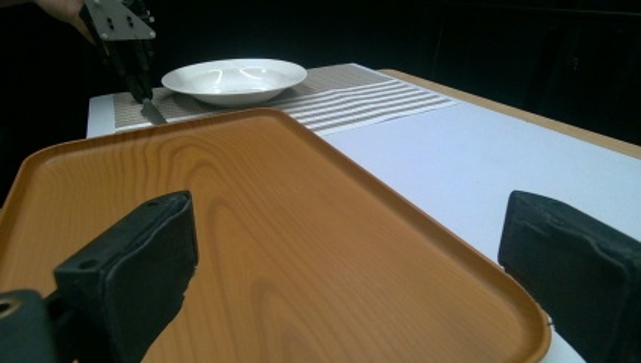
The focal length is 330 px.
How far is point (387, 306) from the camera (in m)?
0.184
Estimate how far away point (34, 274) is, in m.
0.201
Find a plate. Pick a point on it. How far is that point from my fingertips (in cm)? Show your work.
Where the fingertips would meet: at (345, 200), depth ≈ 11.2 cm
Plate: at (227, 80), depth ≈ 54.8 cm
Ahead = object depth − fingertip depth = 54.8 − 11.2 = 43.6 cm
Right of the fingertips ≈ -16.3 cm
Down from the fingertips ≈ -17.4 cm
Distance = √(ahead² + right² + down²) = √(43.6² + (-16.3)² + (-17.4)²) = 49.7 cm
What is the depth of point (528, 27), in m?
1.016
